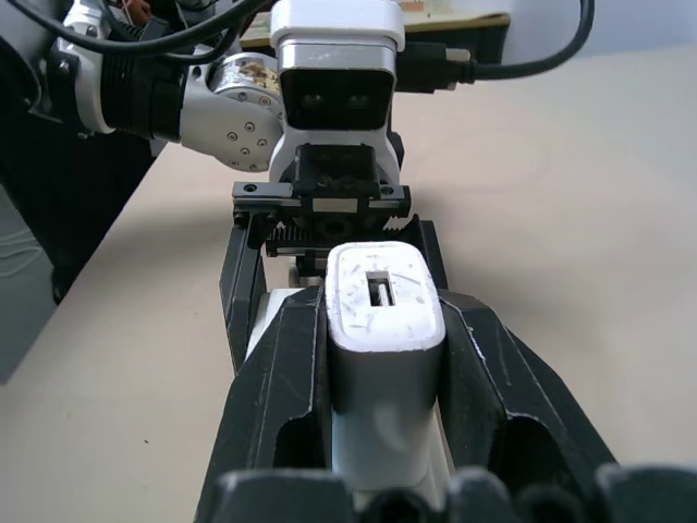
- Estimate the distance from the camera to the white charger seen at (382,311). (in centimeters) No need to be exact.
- Maybe 8 cm.
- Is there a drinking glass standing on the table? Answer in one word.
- No
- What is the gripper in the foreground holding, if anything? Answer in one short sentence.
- It is holding a white charger with a USB port on its end.
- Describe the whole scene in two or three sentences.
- Black gripper jaws in the foreground are closed around a white object above a plain, light-coloured tabletop. Facing the camera is another robot arm, white and silver with black parts and thick black cables. A grey floor area is visible at the left edge.
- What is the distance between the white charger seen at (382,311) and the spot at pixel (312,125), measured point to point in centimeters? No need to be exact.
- They're about 11 cm apart.
